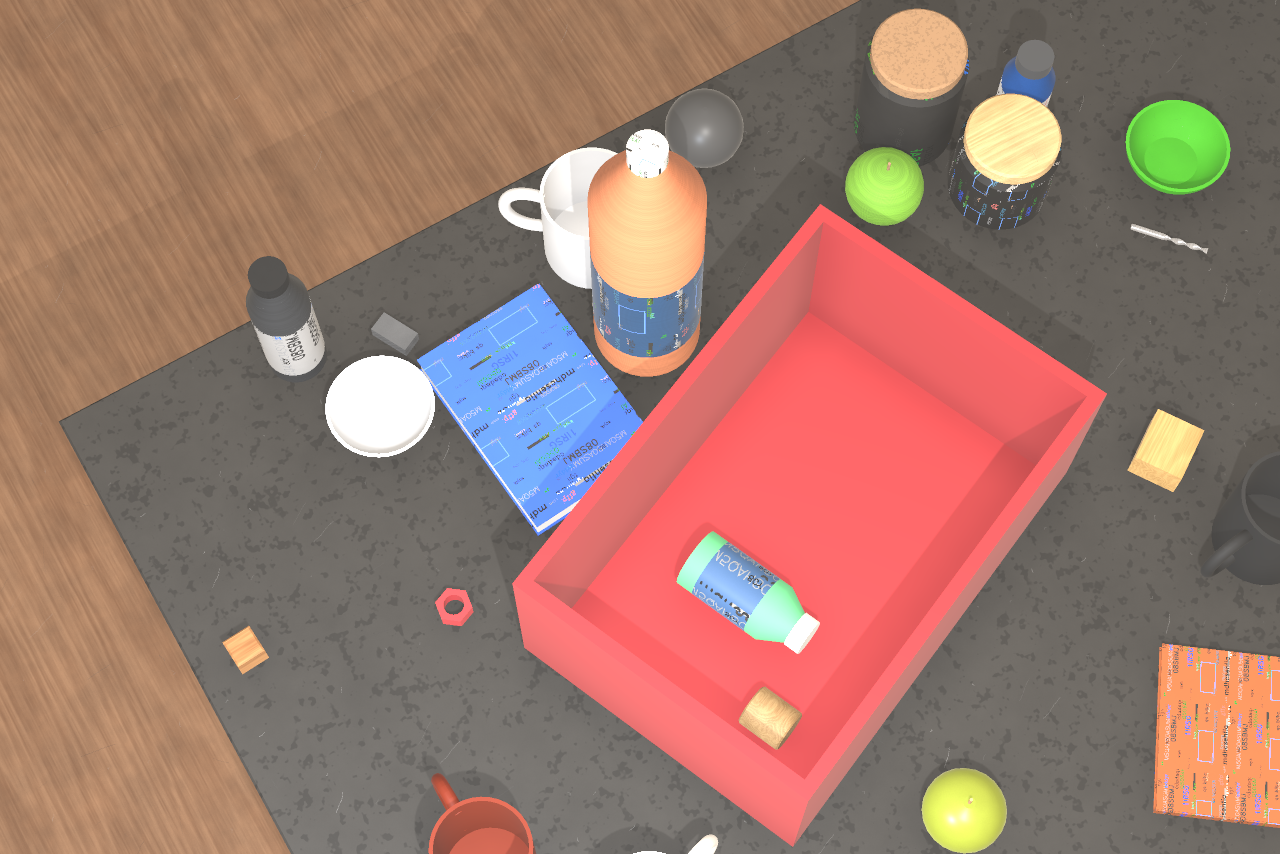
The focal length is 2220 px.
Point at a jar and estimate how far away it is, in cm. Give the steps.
Location: (912, 84)
Endpoints: (862, 71), (960, 97)
Span in pixels = sqrt((960 - 862)^2 + (97 - 71)^2) = 101 px
Real span: about 8.2 cm
Depth = focal length * real span / span in pixels = 2220 * 8.2 / 101 = 180.2 cm
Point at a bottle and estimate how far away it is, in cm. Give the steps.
Location: (746, 593)
Endpoints: (691, 554), (810, 639)
Span in pixels = sqrt((810 - 691)^2 + (639 - 554)^2) = 146 px
Real span: about 11.3 cm
Depth = focal length * real span / span in pixels = 2220 * 11.3 / 146 = 171.8 cm
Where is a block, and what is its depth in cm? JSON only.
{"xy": [245, 649], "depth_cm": 172.0}
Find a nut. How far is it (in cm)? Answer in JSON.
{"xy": [449, 597], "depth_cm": 175.0}
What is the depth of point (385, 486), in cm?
179.4
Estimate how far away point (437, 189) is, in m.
2.744
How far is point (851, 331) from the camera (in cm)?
182.2
